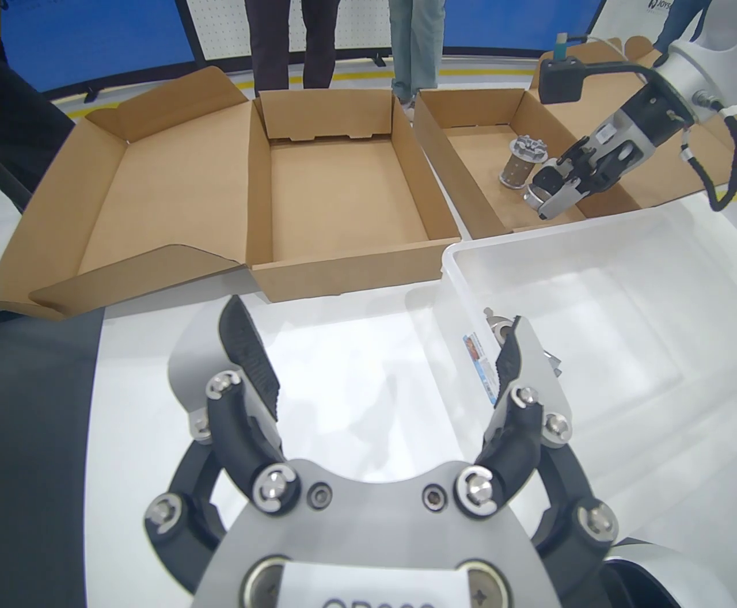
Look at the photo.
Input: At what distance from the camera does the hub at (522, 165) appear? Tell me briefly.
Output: I'd say 39.4 centimeters.
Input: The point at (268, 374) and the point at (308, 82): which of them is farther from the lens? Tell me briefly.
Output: Probably the point at (308, 82).
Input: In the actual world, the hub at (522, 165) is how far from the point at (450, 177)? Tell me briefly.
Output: Around 11.0 centimeters, point to point.
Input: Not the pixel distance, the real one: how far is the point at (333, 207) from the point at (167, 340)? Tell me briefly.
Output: 26.2 centimeters or so.
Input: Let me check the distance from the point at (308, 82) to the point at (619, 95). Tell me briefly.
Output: About 118.6 centimeters, straight-line.
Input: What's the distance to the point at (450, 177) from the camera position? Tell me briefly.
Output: 39.2 centimeters.
